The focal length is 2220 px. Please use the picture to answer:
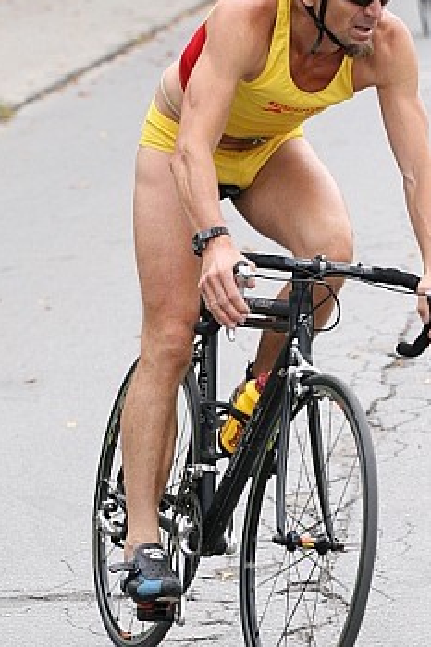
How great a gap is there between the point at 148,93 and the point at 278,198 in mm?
10538

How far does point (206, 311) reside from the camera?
5.21 meters

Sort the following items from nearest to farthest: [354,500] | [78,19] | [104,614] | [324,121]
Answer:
[354,500] → [104,614] → [324,121] → [78,19]

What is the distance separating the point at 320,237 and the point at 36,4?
700 inches

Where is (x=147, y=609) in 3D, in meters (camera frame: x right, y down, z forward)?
(-0.16, 0.67, 5.22)

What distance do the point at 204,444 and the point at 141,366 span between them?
0.78ft

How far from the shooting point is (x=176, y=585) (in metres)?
5.21

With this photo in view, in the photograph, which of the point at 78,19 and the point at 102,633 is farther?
the point at 78,19

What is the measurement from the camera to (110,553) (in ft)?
18.6

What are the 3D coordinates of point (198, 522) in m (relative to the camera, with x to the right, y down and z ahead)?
(-0.04, 0.47, 5.25)

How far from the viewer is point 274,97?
4991 millimetres

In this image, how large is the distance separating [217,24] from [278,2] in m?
0.15

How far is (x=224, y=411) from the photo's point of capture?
5.33 m

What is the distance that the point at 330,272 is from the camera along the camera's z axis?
15.3 ft

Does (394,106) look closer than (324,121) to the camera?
Yes

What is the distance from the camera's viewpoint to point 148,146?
5241mm

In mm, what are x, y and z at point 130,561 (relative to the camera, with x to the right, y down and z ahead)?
(-203, 568, 5303)

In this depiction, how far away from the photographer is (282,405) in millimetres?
4854

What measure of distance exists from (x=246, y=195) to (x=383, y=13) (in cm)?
69

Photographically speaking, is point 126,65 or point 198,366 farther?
point 126,65

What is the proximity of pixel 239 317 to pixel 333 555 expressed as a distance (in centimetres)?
58

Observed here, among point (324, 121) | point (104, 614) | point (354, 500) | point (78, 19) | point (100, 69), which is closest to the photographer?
point (354, 500)

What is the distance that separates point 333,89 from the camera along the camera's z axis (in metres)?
5.00
